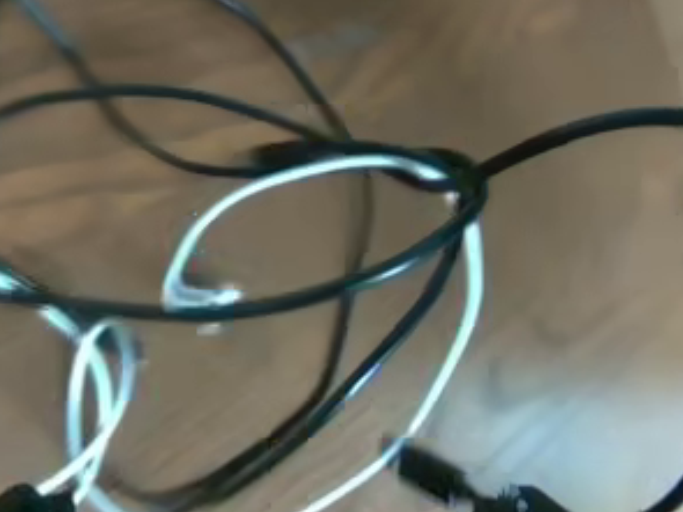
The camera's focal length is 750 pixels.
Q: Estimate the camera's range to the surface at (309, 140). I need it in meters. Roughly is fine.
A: Looks like 0.41m.
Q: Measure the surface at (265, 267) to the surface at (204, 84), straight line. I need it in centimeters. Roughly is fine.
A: Roughly 9cm in a straight line.
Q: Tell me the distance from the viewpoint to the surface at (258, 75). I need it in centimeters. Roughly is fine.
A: Somewhere near 39cm.
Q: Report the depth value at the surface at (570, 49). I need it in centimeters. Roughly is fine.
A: That's 65cm.
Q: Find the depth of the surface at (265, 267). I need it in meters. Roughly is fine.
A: The camera is 0.37m from the surface at (265, 267).
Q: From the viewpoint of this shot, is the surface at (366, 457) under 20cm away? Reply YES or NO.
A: NO
